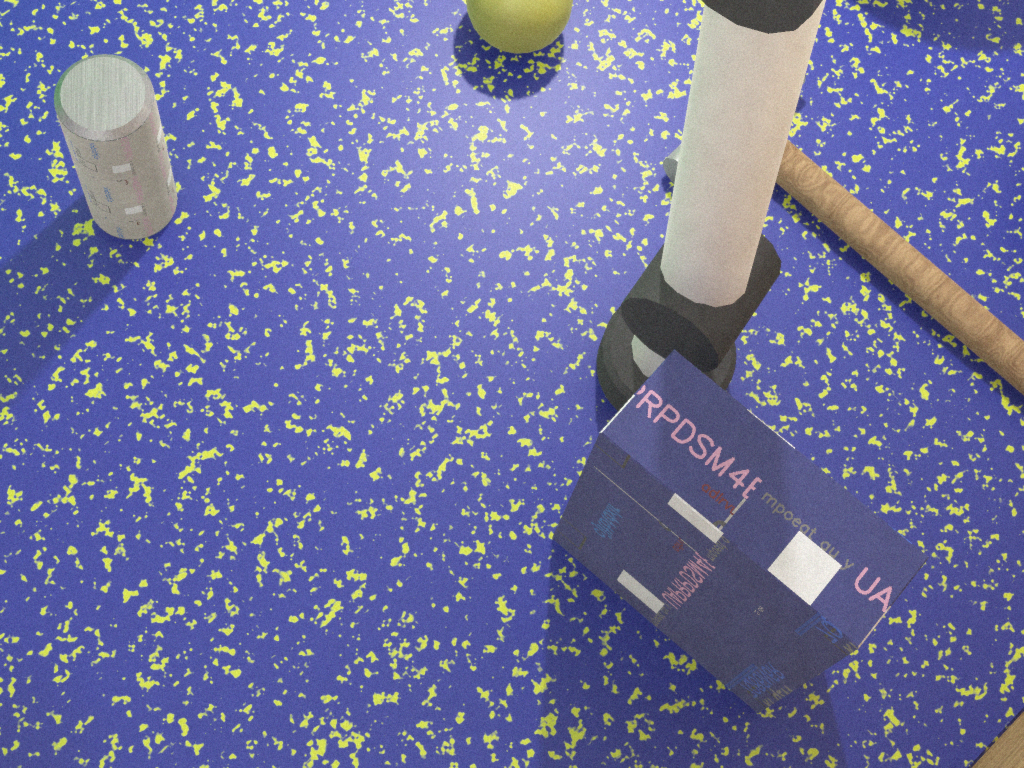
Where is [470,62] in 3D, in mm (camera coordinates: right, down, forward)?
(-27, -208, 1063)

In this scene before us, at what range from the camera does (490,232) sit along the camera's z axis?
40.31 inches

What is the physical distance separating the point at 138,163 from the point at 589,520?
0.318m

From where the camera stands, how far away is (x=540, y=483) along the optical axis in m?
0.972

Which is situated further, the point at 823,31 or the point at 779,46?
the point at 823,31

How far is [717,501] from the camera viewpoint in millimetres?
767

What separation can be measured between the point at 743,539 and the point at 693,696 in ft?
0.672

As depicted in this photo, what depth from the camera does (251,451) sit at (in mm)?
962

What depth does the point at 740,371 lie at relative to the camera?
1008 mm

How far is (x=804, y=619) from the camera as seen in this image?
2.528 feet

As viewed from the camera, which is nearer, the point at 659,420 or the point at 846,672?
the point at 659,420

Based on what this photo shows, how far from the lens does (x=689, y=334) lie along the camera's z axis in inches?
33.85

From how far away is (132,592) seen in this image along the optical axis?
0.928 meters

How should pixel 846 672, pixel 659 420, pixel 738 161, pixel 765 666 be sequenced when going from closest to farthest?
pixel 738 161 → pixel 659 420 → pixel 765 666 → pixel 846 672

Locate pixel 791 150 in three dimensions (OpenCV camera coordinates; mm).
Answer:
(176, -147, 1034)

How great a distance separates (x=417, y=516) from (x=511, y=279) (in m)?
0.162

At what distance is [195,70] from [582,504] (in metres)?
0.393
